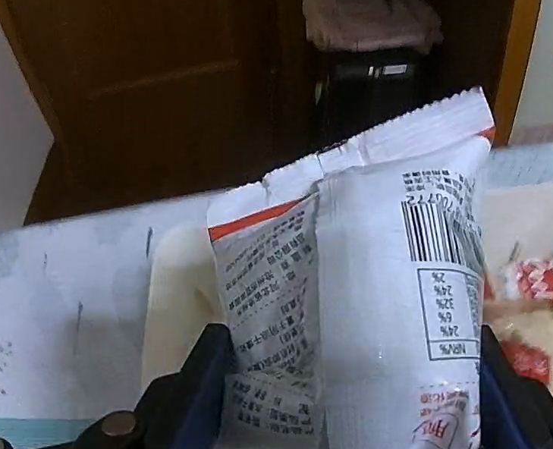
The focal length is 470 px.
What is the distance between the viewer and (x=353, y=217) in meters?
0.093

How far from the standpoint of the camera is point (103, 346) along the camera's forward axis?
34.1cm

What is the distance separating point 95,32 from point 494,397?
1.460 meters

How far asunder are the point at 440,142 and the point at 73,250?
37.6cm

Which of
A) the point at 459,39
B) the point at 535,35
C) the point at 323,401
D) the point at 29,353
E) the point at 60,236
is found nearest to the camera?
the point at 323,401

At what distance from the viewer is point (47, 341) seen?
1.150 ft

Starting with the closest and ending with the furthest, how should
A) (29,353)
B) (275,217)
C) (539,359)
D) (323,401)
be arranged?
1. (323,401)
2. (275,217)
3. (539,359)
4. (29,353)

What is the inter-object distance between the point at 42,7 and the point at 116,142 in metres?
0.548

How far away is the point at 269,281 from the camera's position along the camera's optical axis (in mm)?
105

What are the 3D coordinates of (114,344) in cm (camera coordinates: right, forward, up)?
(-12.8, 34.1, -9.3)

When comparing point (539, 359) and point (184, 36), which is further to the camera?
point (184, 36)

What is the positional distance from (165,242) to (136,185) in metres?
1.191

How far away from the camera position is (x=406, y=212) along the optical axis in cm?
9.4

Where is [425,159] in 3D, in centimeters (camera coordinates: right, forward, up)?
(3.6, 10.7, 1.6)

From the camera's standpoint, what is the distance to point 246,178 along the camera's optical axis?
1356mm

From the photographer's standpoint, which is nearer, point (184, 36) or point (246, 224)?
point (246, 224)

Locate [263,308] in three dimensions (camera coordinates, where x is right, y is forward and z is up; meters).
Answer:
(-0.003, 0.104, -0.019)

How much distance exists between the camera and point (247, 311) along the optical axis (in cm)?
10.6

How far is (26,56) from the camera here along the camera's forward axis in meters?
1.272

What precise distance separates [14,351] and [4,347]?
0.014m

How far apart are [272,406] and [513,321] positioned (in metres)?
0.226

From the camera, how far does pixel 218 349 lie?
0.099 meters

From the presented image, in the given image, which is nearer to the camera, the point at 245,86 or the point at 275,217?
the point at 275,217
